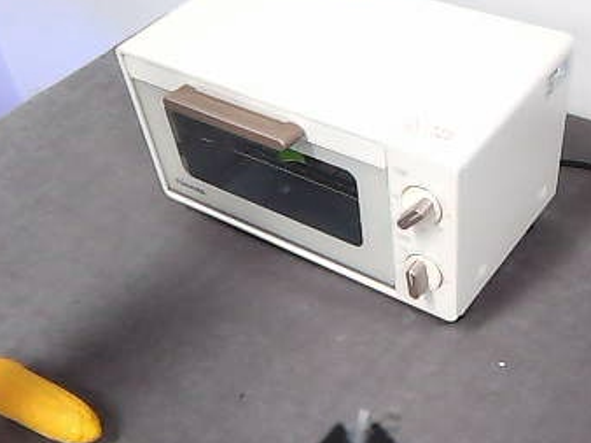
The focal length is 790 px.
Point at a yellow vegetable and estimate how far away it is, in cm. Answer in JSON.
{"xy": [37, 400], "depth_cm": 66.0}
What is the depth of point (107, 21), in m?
1.307
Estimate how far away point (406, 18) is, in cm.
71.4
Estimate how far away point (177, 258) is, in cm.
81.2
